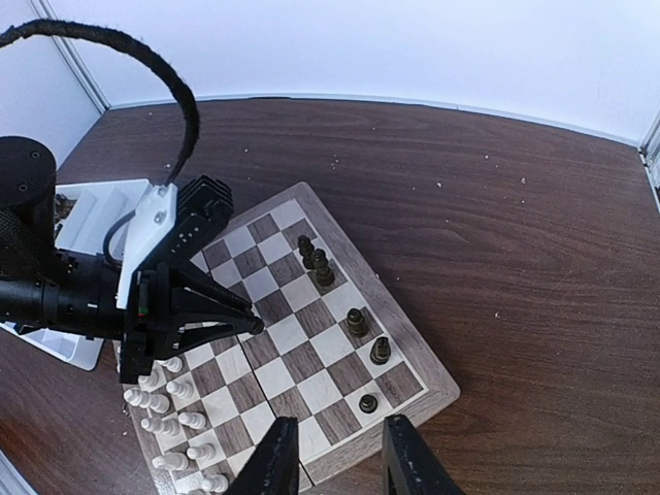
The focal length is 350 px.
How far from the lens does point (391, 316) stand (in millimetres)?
306

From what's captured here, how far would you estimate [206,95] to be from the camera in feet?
2.045

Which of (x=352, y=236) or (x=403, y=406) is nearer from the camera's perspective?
(x=403, y=406)

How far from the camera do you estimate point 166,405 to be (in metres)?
0.281

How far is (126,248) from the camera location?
0.182m

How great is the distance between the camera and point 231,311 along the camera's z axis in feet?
0.809

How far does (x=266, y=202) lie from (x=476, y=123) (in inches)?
12.63

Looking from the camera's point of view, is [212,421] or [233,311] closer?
[233,311]

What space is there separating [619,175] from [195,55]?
2.404 ft

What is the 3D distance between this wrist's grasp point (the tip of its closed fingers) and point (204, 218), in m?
0.127

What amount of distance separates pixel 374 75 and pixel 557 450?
54.7 cm

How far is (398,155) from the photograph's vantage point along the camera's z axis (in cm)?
44.5

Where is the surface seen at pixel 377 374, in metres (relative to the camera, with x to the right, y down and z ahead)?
(0.036, 0.109, 0.279)

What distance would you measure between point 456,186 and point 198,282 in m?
0.312

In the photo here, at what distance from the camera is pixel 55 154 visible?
63.4cm

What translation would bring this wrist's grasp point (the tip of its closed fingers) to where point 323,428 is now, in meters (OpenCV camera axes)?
(-0.011, 0.096, 0.168)

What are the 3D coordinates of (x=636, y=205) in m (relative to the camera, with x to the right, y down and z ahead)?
(0.408, -0.053, 0.349)

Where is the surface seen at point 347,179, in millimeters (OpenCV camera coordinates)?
(15, -81, 433)

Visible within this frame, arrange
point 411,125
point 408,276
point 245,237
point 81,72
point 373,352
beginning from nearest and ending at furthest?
point 373,352
point 408,276
point 245,237
point 411,125
point 81,72

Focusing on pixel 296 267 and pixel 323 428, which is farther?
pixel 296 267

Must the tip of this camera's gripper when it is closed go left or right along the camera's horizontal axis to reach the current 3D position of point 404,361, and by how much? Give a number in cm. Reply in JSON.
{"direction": "right", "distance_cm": 5.7}

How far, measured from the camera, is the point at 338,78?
1.745 feet

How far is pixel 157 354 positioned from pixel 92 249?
329 millimetres

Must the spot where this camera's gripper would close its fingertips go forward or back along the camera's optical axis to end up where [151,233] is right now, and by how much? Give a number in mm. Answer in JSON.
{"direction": "forward", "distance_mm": 78}

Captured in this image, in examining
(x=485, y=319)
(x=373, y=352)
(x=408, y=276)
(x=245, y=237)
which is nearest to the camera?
(x=373, y=352)

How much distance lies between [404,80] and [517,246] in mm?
313

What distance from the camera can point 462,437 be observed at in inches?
10.17
